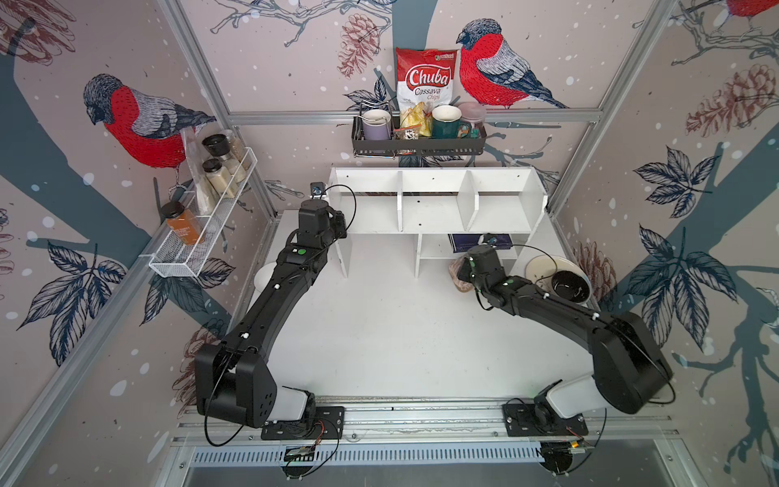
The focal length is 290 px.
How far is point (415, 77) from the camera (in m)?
0.790
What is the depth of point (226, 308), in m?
0.960
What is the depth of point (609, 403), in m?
0.472
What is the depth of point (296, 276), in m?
0.538
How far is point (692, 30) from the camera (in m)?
0.676
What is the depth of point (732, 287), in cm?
60.8
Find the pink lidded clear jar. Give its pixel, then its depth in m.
(474, 113), 0.863 m
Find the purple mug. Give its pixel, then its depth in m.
(376, 126), 0.819 m
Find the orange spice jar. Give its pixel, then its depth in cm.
(183, 221), 66.4 cm
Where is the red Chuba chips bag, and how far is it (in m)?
(425, 76), 0.796 m
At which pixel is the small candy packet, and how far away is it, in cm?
(411, 132), 85.9 cm
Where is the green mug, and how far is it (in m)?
(446, 120), 0.809 m
